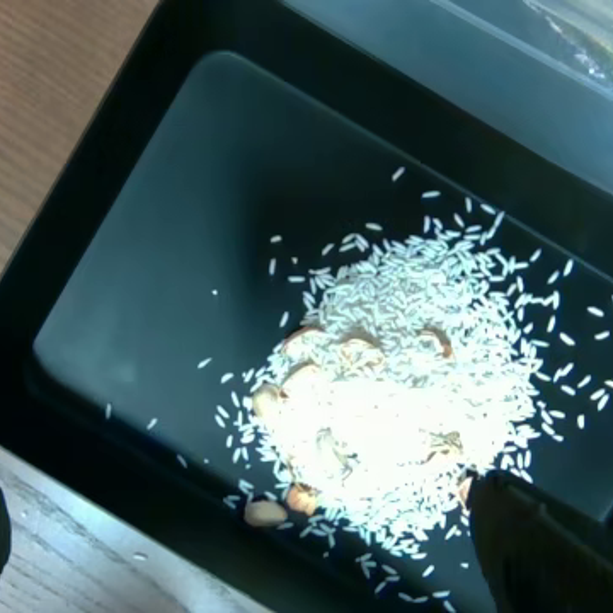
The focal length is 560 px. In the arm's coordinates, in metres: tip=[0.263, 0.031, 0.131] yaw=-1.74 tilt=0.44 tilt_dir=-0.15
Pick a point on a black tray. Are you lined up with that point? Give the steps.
Black tray: pixel (261, 162)
Going straight down, the gripper lands at: (234, 382)
Gap right in the image ≈ 0.010 m
Gap up in the image ≈ 0.092 m
Image right, in the arm's axes = (cos(yaw), sin(yaw)) = (cos(-1.74), sin(-1.74)) = (-0.168, -0.986)
Image up, in the arm's axes = (-sin(yaw), cos(yaw)) = (0.986, -0.168)
Move = gap right * image right + gap up * image up = 0.010 * (-0.168, -0.986) + 0.092 * (0.986, -0.168) = (0.089, -0.025) m
Goal = tip + move = (0.263, 0.031) + (0.089, -0.025) = (0.352, 0.006) m
Length of the move = sqrt(0.089^2 + (-0.025)^2) = 0.092 m
Lined up (within 0.02 m)? 0.092 >= 0.02, so no
